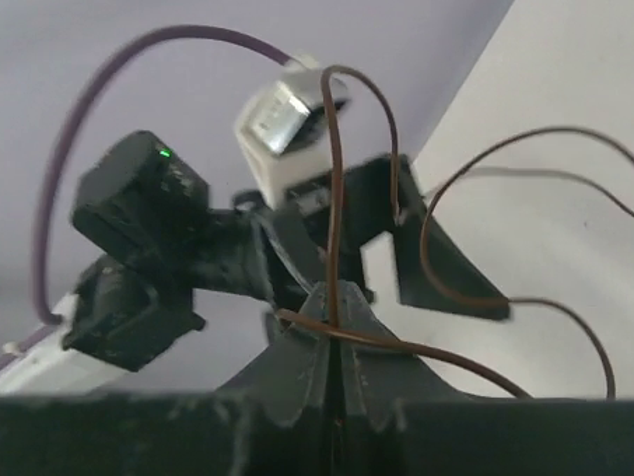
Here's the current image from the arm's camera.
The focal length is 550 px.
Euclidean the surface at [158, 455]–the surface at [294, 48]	72.3 centimeters
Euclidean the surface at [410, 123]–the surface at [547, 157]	28.1 centimeters
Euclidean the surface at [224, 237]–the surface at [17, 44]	43.5 centimeters
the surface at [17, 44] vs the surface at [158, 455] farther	the surface at [17, 44]
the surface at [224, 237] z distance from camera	33.5 centimeters
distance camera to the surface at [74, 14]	60.8 centimeters
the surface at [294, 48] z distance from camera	70.6 centimeters
